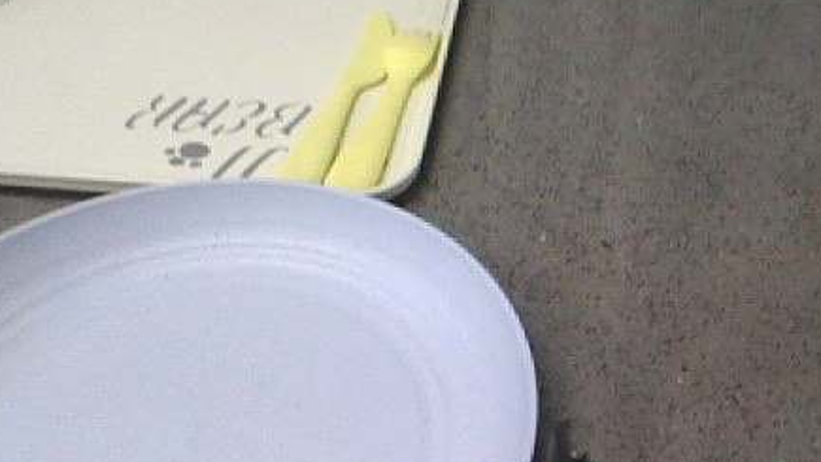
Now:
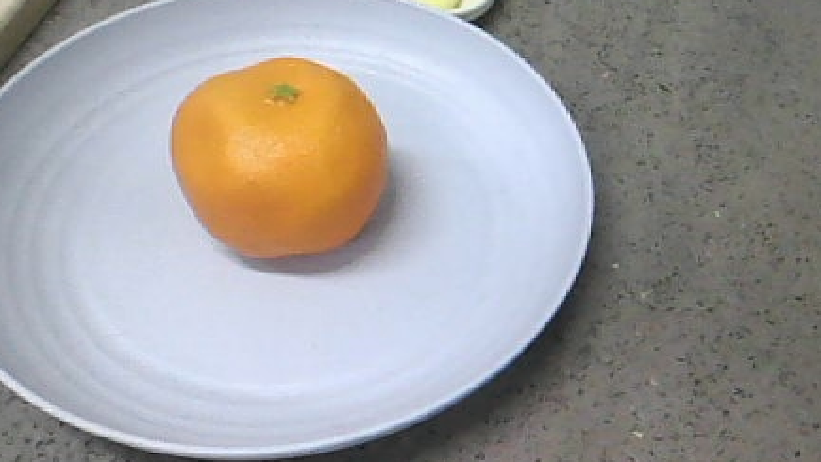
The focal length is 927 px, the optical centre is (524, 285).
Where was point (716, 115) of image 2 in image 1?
[665, 269]
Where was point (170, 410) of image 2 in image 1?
out of view
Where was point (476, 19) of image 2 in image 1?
[399, 195]
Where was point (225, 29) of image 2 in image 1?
[123, 236]
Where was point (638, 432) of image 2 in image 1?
out of view
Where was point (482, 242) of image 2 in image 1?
[419, 445]
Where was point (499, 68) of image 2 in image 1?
[423, 247]
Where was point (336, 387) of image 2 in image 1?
out of view
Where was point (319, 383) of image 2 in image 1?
out of view
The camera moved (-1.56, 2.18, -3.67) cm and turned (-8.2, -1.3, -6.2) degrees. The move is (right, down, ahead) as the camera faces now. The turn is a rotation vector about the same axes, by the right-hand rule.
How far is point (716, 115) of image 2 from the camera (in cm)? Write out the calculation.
Match in image 1: (665, 269)
Lens distortion: small
Corrected for the turn = (665, 269) rotated by (8.2, 1.3, 6.2) degrees = (697, 152)
Shift in y = 152 - 115 = 37 px
Pixels from centre = 152 - 285 = -133 px
Depth = (focal length · move down - pixels from centre · move ahead) / shift = (927 · 2.18 - (-133) · (-3.67)) / 37 = (2020.86 - 488.11) / 37 = 1532.75 / 37 = 41.4 cm
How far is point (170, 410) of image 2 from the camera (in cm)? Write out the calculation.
Match in image 1: out of view, so can't triangulate
Depth ≈ 30.0 cm
